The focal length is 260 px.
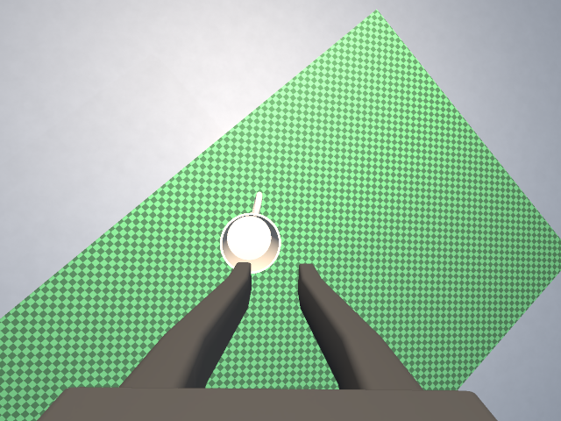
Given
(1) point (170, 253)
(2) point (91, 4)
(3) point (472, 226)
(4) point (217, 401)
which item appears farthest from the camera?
(2) point (91, 4)

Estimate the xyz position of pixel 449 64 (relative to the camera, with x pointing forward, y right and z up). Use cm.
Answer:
(139.3, 90.0, 77.9)

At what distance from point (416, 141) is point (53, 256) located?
1.40 metres

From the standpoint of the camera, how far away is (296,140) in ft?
1.64

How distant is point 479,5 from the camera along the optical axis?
1431mm

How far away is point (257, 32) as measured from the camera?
4.117 feet

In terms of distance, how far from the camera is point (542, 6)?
1489 mm

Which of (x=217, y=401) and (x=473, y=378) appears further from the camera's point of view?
(x=473, y=378)

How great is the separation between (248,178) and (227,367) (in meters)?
0.34

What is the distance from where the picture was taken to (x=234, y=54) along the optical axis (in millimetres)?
1236

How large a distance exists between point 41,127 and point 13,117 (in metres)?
0.11

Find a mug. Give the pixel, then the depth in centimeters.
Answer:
[251, 239], 47.7 centimeters

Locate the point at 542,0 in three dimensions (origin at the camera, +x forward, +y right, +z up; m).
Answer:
(1.491, 1.493, 1.198)

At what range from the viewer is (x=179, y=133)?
1.19 meters

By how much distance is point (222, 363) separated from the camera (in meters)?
0.47

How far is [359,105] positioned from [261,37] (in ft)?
3.27

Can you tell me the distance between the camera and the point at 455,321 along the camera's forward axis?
0.53m

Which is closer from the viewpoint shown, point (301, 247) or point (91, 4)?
point (301, 247)
